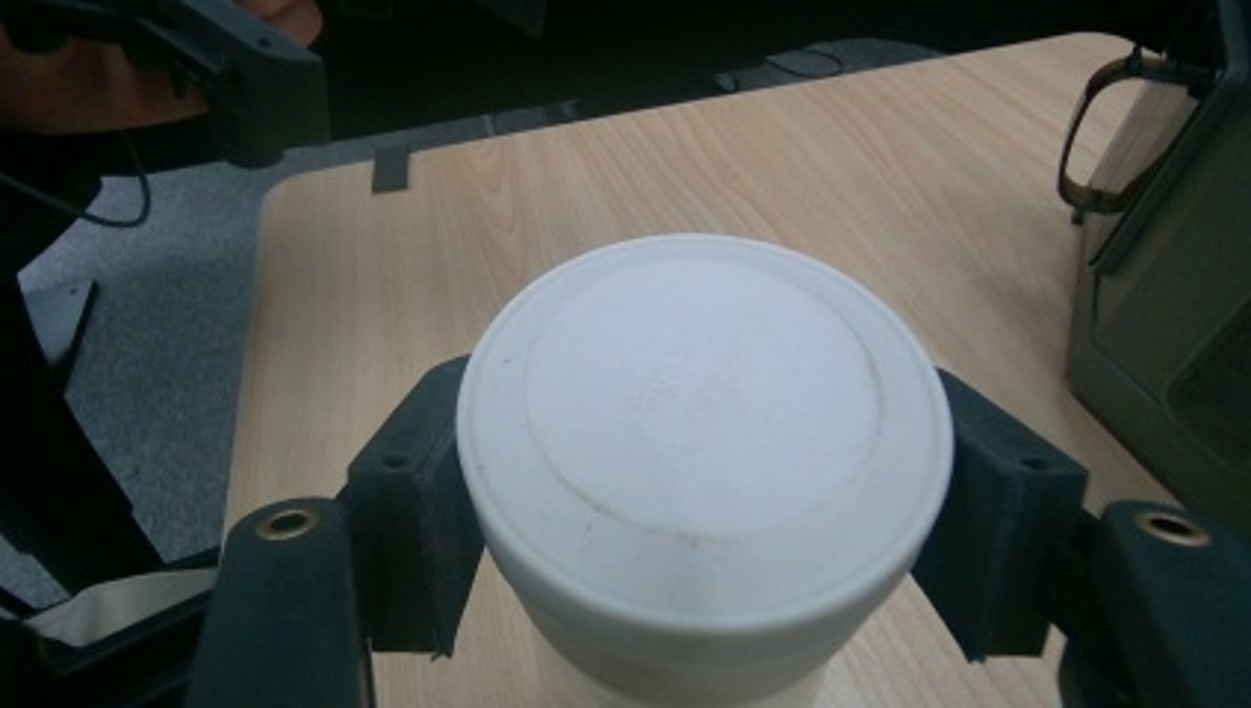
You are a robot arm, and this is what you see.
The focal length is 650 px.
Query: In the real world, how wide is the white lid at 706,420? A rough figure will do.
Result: Approximately 6 cm
